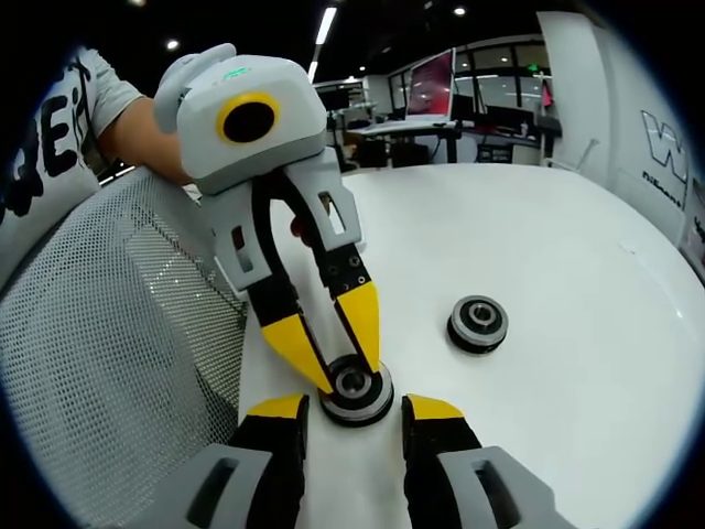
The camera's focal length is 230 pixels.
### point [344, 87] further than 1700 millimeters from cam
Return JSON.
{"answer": true}

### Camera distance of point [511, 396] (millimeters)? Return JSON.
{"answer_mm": 109}

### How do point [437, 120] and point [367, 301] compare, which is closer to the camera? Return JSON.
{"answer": "point [367, 301]"}

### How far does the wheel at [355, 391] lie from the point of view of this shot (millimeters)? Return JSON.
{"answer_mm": 114}

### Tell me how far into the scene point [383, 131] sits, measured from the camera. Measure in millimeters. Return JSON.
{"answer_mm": 488}

